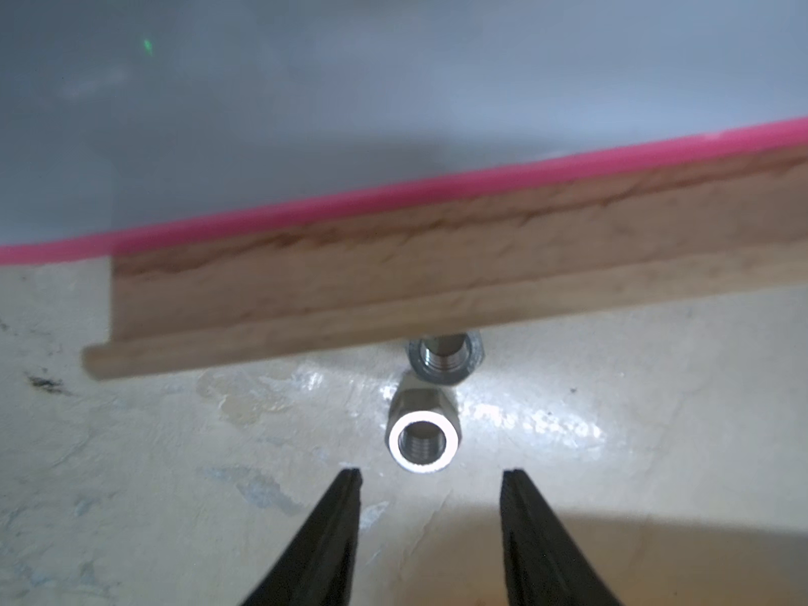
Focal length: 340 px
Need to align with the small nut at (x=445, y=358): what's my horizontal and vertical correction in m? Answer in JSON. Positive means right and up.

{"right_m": 0.003, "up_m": 0.019}

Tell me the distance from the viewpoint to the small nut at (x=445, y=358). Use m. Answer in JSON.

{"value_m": 0.113}

